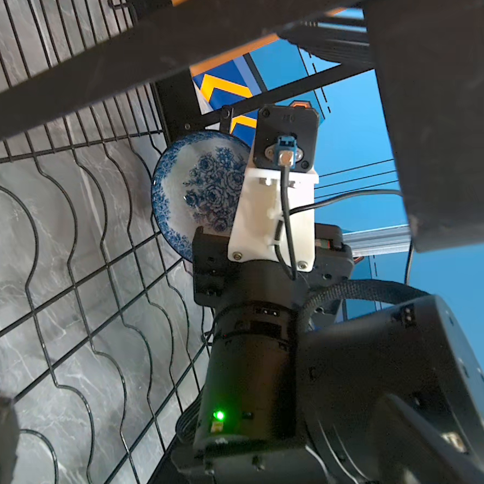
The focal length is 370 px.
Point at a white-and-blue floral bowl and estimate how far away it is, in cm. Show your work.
Pixel: (191, 181)
Edges: (180, 255), (209, 130)
Size in pixels = √((209 − 180)² + (255 − 130)²) = 128 px
True size ≈ 11.5 cm
Depth = focal length × true size ÷ size in pixels = 370 × 11.5 ÷ 128 = 33.2 cm
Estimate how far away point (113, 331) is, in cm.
31.4
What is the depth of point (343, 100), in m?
0.584
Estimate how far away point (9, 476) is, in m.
0.090
